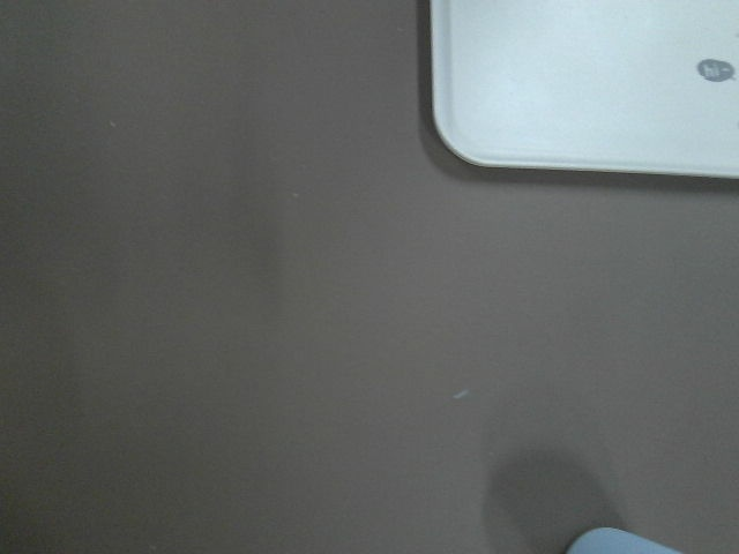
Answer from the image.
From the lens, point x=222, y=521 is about 29.0 centimetres away.
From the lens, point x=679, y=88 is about 36.5 centimetres away.
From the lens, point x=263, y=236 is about 30.7 centimetres away.
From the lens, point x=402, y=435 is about 30.9 centimetres away.
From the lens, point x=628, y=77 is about 36.0 centimetres away.
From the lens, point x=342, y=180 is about 31.8 centimetres away.
